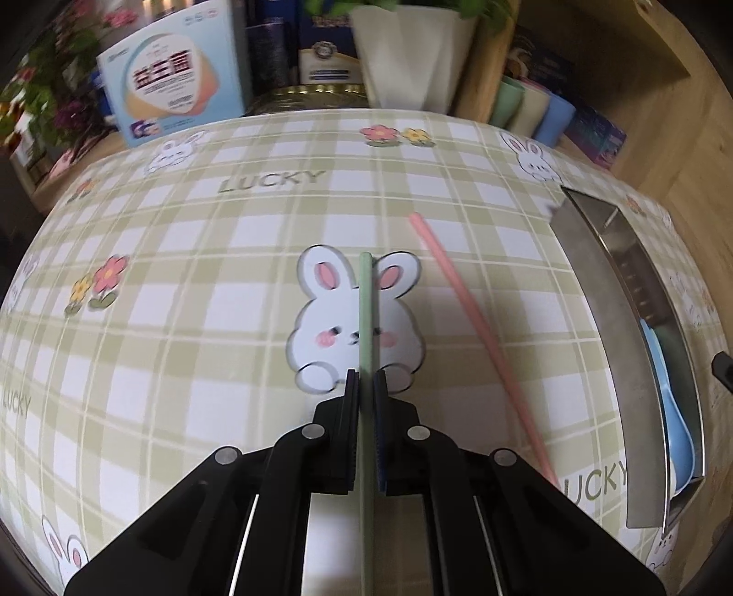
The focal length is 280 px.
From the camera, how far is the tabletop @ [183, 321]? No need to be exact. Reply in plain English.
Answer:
The camera is separated from the tabletop @ [183, 321] by 144 millimetres.
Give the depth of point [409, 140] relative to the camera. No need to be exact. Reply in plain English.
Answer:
The distance between the lens and point [409, 140] is 269 millimetres.
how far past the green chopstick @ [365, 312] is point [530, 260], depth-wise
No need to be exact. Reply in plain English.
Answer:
Along the optical axis, point [530, 260] is offset behind the green chopstick @ [365, 312] by 38 millimetres.
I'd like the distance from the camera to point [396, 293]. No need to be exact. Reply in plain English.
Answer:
Point [396, 293] has a depth from the camera of 162 millimetres.
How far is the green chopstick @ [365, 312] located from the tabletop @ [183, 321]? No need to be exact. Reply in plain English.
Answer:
In the real scene, the green chopstick @ [365, 312] and the tabletop @ [183, 321] are separated by 109 millimetres, point to point.
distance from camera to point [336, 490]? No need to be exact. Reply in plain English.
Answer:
From where the picture was taken, point [336, 490] is about 65 millimetres away.
